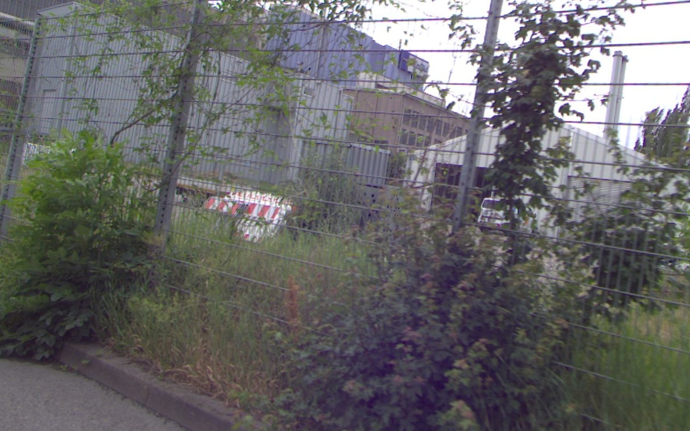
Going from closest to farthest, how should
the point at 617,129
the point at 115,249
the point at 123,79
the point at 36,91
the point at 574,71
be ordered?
1. the point at 617,129
2. the point at 574,71
3. the point at 115,249
4. the point at 123,79
5. the point at 36,91

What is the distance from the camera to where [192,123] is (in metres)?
4.49

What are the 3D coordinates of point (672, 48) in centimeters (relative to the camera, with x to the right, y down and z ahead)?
(160, -79, 259)

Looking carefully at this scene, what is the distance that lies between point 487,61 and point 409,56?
656 millimetres

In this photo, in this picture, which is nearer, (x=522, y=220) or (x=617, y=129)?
(x=617, y=129)

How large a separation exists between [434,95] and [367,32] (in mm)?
1023

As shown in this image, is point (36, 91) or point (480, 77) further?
point (36, 91)

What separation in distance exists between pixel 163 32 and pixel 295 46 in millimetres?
1474

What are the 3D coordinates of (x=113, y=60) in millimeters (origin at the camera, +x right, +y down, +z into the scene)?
(-2093, -1363, 5257)

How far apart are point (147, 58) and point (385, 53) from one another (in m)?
2.37

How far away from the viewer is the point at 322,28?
13.0 feet

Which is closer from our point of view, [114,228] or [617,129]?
[617,129]

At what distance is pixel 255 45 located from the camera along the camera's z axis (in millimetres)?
4367

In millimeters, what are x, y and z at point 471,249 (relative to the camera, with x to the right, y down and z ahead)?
(702, 181, 3062)

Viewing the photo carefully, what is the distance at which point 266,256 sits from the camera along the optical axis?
14.2 feet

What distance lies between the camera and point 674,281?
2.75 meters

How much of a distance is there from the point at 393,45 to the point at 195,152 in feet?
5.40

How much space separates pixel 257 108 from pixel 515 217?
2041mm

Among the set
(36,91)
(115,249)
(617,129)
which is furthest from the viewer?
(36,91)

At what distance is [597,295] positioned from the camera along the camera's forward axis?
119 inches

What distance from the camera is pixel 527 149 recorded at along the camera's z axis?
9.95ft

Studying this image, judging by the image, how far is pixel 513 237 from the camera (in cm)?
304

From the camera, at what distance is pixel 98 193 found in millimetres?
4335
